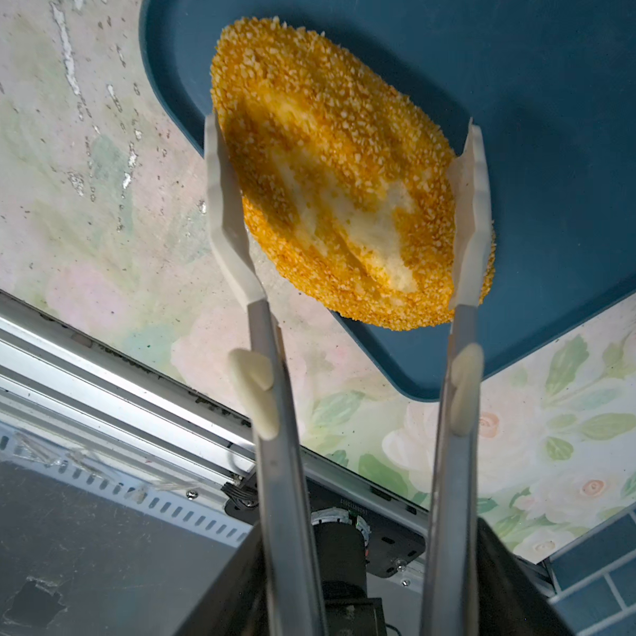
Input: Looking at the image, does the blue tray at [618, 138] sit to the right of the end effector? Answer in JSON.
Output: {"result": true}
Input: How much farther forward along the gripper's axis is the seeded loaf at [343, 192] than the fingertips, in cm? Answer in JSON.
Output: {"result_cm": 9.2}
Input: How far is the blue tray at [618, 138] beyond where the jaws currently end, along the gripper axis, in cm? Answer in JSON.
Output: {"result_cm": 15.6}
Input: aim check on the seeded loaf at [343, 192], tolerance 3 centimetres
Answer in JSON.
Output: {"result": false}
